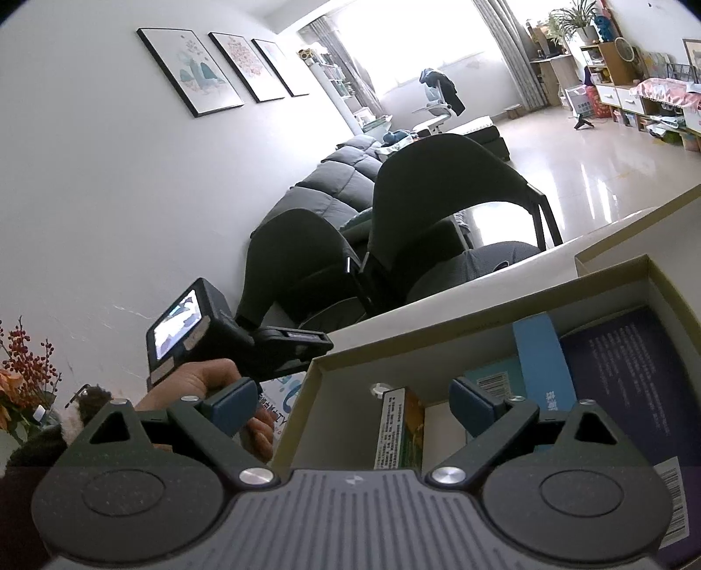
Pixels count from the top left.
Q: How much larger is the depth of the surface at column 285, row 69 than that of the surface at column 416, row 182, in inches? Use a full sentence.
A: The surface at column 285, row 69 sits deeper in the scene than the surface at column 416, row 182, by 59.6 inches.
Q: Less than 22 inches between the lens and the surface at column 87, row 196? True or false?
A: False.
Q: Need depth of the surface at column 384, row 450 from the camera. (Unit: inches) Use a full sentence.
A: From the lens, the surface at column 384, row 450 is about 7.0 inches away.
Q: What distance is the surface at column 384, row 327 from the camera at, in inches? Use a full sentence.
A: Seen from the camera, the surface at column 384, row 327 lies at a depth of 14.0 inches.
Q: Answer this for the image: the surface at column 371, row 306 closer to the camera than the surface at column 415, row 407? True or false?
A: False.
